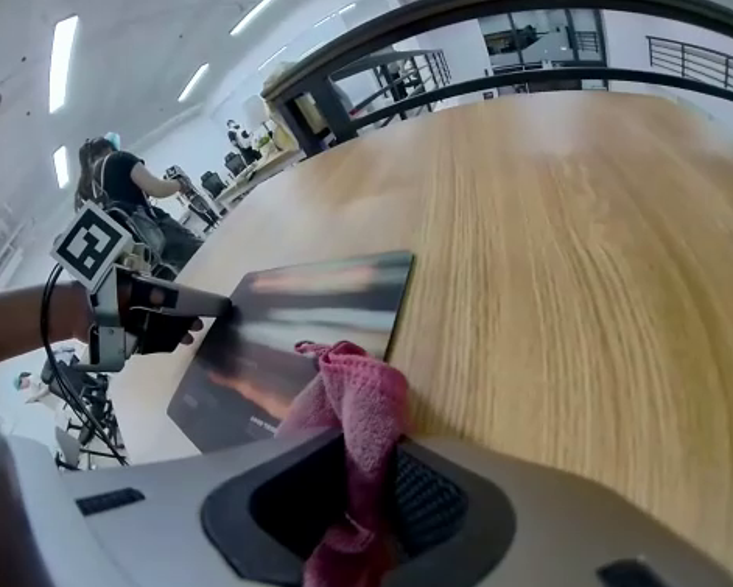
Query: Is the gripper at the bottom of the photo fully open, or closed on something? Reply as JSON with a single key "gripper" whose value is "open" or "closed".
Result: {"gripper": "closed"}
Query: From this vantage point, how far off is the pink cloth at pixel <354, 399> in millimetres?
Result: About 96 mm
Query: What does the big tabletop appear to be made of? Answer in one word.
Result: Wood
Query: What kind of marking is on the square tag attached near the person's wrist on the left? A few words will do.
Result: A black-and-white square code pattern
